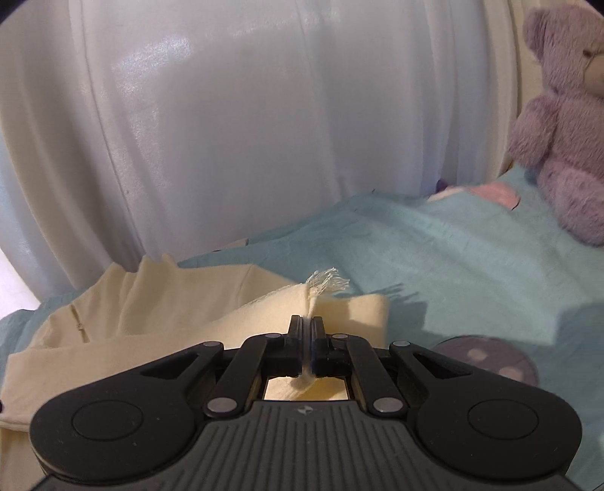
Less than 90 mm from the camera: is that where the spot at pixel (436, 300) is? no
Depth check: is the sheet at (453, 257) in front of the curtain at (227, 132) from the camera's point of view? yes
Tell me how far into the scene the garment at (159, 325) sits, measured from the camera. ~23.8 cm
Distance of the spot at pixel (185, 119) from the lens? ~33.0 cm
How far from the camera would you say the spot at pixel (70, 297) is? ~34.0 cm
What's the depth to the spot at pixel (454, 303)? ~21.3 cm
